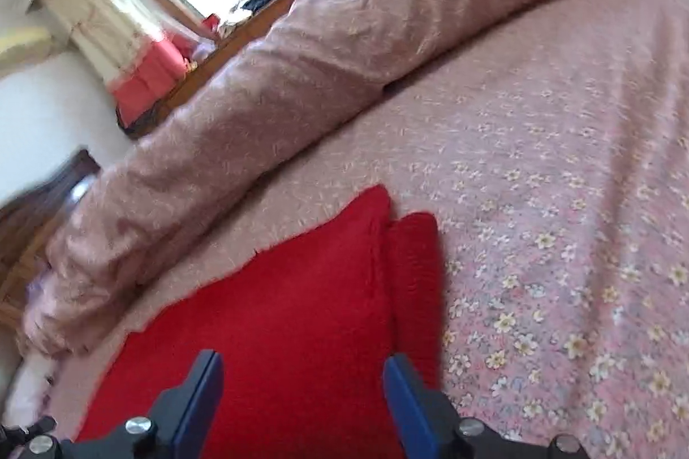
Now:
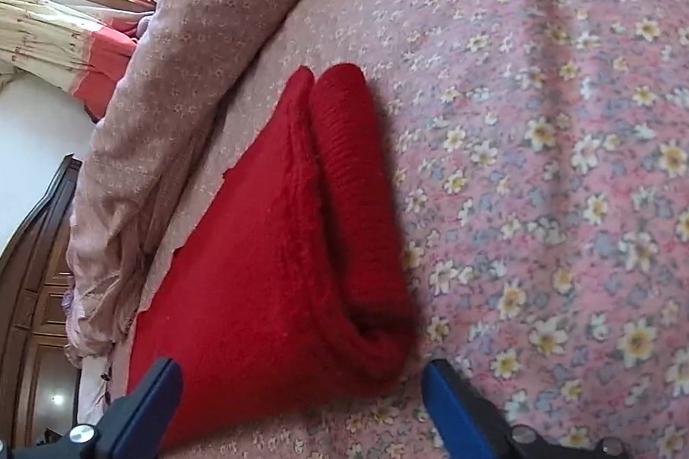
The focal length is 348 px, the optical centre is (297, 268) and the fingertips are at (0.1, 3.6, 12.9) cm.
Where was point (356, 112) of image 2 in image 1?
[431, 270]
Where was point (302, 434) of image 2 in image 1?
out of view
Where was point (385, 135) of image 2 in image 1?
[442, 292]
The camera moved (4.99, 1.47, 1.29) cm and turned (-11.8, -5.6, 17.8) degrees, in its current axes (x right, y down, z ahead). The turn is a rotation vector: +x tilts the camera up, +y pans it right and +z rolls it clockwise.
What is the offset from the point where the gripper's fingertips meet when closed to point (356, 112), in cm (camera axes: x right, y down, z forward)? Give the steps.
Same point in image 1: (431, 270)
Lens distortion: large, but it mostly cancels out here
Without the rotation = (431, 270) rotated by (11.8, 5.6, -17.8) degrees = (459, 147)
Parallax in x = 459 - 356 = 103 px
Pixels from centre = 459 - 297 = 162 px
Depth = (focal length * move right - pixels from centre * move ahead) / parallax = (348 * 4.99 - 162 * 1.29) / 103 = (1736.52 - 208.98) / 103 = 1527.54 / 103 = 14.8 cm
Right of the camera ~ 2.8 cm
Down from the camera ~ -7.3 cm
From the fingertips = (right, down, depth) - fingertips = (2.8, -7.3, 14.8) - (0.1, 3.6, 12.9) = (2.7, -10.9, 1.9) cm
Between the fingers? no
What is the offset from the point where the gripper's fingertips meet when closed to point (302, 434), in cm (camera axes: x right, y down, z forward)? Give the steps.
Same point in image 1: out of view, so can't triangulate
Estimated depth ~ 15.4 cm
Right of the camera ~ 0.2 cm
Down from the camera ~ 8.0 cm
From the fingertips = (right, down, depth) - fingertips = (0.2, 8.0, 15.4) - (0.1, 3.6, 12.9) = (0.1, 4.4, 2.5) cm
Between the fingers? no
